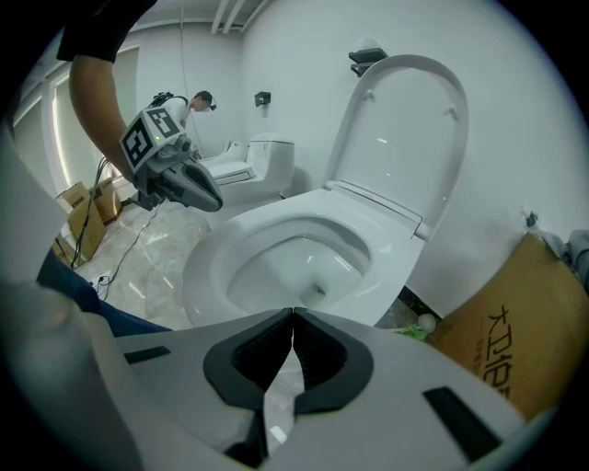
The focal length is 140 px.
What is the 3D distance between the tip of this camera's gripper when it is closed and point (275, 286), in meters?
0.331

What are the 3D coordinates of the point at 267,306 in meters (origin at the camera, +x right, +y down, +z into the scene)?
(-0.081, 0.208, 0.377)

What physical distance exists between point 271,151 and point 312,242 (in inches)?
25.03

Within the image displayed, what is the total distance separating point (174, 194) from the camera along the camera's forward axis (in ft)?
0.539

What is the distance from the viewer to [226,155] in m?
1.467

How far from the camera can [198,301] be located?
168 millimetres

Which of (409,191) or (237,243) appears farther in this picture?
(409,191)

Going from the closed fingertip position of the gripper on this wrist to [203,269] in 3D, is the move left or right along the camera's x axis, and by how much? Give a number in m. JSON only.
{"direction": "left", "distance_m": 0.152}

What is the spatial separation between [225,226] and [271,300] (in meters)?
0.256

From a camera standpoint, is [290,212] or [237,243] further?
[290,212]

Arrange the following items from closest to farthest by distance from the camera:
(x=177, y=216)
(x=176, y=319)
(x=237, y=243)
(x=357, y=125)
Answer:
(x=237, y=243) < (x=357, y=125) < (x=176, y=319) < (x=177, y=216)

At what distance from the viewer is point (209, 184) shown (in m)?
0.224

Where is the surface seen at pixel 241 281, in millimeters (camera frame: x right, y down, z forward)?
(-138, 121, 338)

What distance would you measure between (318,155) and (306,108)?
39.9 cm

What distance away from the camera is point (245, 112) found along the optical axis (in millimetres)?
1600

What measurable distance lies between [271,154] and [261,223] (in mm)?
635

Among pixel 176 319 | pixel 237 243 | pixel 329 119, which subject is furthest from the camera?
pixel 329 119

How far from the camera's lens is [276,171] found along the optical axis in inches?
33.30

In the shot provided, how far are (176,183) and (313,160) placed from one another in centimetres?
96.5

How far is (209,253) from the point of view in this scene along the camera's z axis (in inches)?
9.46

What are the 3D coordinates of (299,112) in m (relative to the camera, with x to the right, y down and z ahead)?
(0.036, -0.961, 0.879)

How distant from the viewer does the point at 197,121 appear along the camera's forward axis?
5.095ft

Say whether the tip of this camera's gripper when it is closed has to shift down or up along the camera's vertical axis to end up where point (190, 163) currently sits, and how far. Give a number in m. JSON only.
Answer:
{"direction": "up", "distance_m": 0.182}

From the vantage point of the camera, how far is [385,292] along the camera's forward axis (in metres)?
0.189

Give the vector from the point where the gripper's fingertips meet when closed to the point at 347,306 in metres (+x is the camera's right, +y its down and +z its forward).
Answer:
(0.080, 0.046, 0.067)

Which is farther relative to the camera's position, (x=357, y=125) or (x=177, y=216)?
(x=177, y=216)

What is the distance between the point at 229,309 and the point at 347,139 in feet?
1.924
